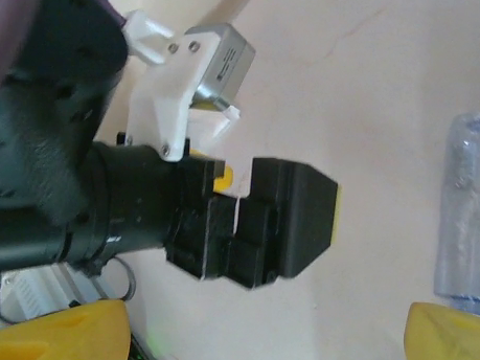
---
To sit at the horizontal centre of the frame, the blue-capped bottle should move left.
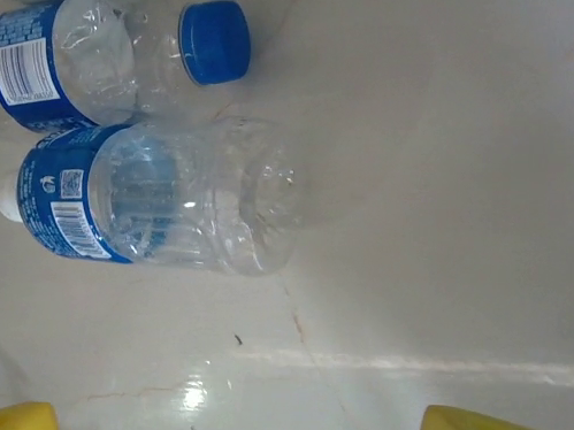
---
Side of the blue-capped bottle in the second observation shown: left.
